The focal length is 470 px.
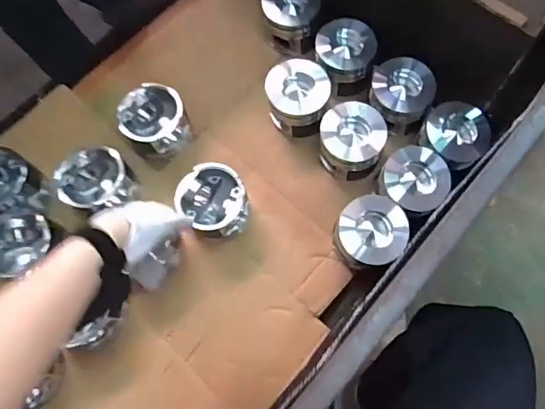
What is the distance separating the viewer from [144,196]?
3.067 ft

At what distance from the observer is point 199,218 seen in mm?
832

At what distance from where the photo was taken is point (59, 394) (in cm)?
79.8

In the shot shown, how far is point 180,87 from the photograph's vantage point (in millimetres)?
926

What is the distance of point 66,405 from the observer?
80.0cm

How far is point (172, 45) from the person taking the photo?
94.2cm

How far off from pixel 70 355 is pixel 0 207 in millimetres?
272

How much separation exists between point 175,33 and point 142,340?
58.7 cm

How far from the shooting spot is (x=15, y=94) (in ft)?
4.365

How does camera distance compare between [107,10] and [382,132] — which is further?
[107,10]

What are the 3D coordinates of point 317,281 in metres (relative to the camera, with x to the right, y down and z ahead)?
(0.079, 0.132, 0.819)

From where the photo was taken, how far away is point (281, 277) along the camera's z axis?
835 mm

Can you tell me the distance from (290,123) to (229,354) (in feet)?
1.377

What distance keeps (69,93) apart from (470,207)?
2.749 ft

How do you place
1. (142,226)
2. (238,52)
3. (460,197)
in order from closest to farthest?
(460,197) → (142,226) → (238,52)

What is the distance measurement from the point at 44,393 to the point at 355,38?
0.781m

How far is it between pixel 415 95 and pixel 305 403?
0.649 metres

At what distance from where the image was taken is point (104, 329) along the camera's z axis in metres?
0.775

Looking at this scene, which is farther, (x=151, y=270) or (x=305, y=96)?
(x=305, y=96)

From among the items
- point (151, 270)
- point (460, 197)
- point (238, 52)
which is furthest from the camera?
point (238, 52)

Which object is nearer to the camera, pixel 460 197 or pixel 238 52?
pixel 460 197

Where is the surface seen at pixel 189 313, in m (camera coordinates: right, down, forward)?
(-0.143, 0.190, 0.848)

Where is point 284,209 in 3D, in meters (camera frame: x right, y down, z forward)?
(0.024, 0.009, 0.882)
